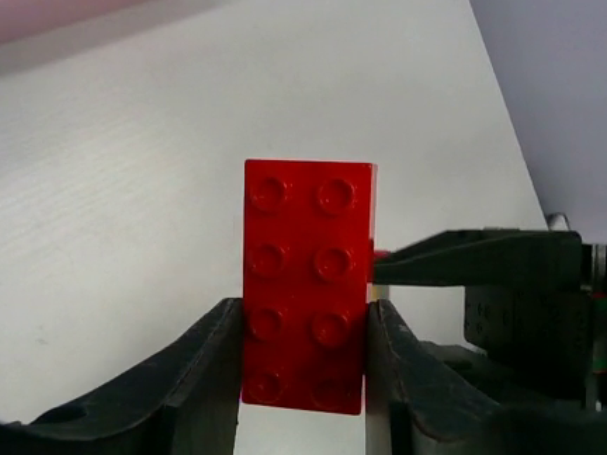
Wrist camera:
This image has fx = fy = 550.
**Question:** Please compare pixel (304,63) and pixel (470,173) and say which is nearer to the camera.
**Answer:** pixel (304,63)

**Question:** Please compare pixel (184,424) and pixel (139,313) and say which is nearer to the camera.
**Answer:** pixel (184,424)

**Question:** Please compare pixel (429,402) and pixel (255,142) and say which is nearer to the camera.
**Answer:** pixel (429,402)

